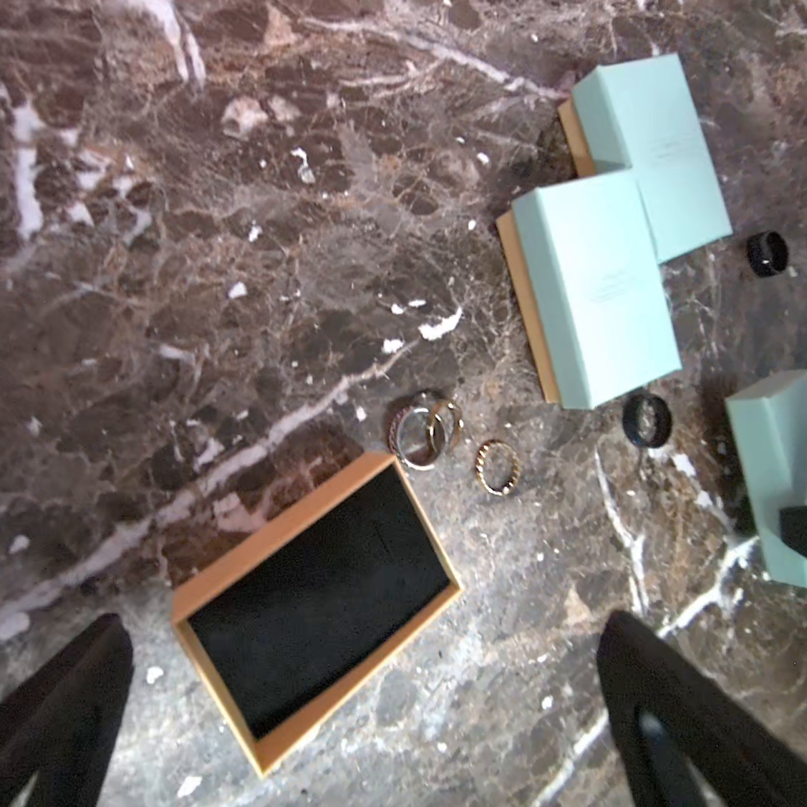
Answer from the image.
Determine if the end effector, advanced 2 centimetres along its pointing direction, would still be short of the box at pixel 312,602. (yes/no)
yes

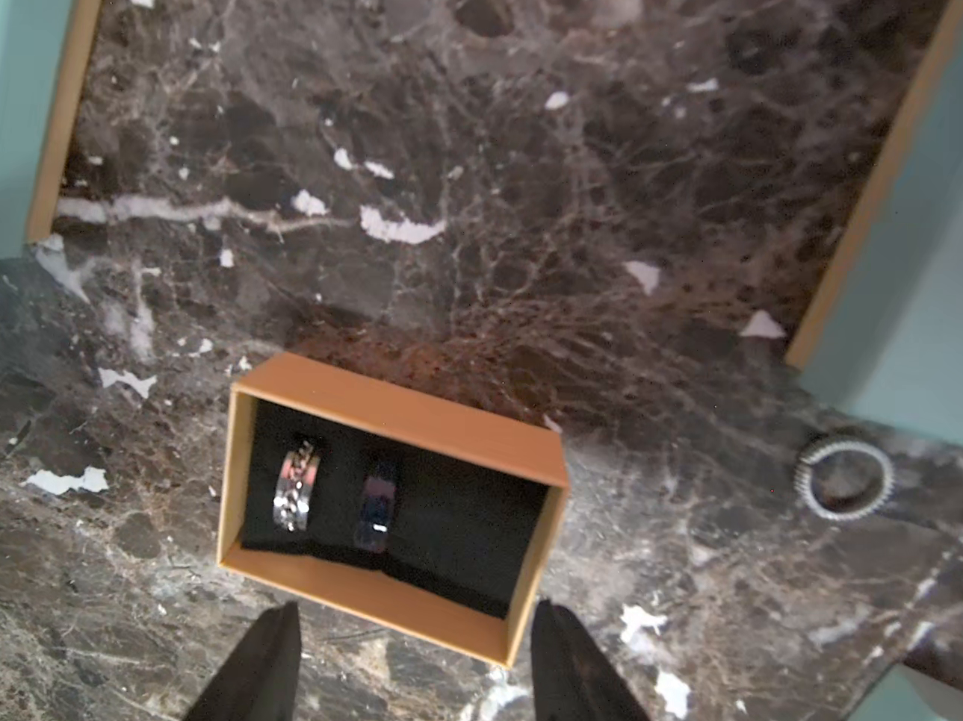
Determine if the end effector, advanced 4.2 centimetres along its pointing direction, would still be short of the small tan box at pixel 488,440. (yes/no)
no

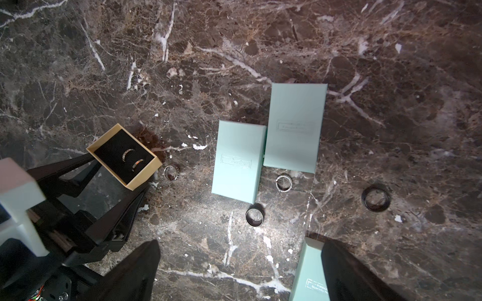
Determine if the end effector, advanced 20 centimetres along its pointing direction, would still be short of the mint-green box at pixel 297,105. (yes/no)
no

